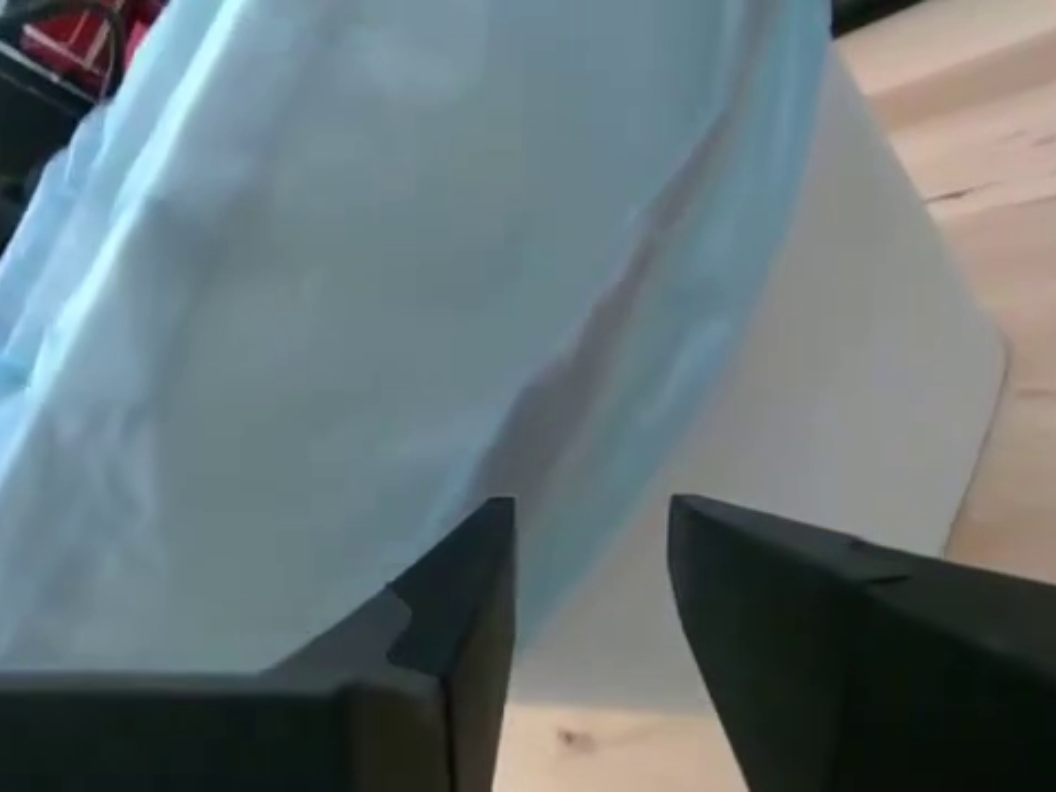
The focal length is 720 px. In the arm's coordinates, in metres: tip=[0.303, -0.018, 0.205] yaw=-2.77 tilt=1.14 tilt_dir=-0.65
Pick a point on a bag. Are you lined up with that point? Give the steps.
Bag: at (269, 216)
Going straight down, the gripper lands at: (1053, 676)
Gap right in the image ≈ -0.004 m
Gap up in the image ≈ 0.031 m
Image right, in the arm's axes = (cos(yaw), sin(yaw)) = (cos(-2.77), sin(-2.77)) = (-0.932, -0.363)
Image up, in the arm's axes = (-sin(yaw), cos(yaw)) = (0.363, -0.932)
Move = gap right * image right + gap up * image up = -0.004 * (-0.932, -0.363) + 0.031 * (0.363, -0.932) = (0.015, -0.027) m
Target = tip + move = (0.303, -0.018) + (0.015, -0.027) = (0.318, -0.045) m
Length of the move = sqrt(0.015^2 + (-0.027)^2) = 0.031 m
Lined up (within 0.02 m)? 0.031 >= 0.02, so no
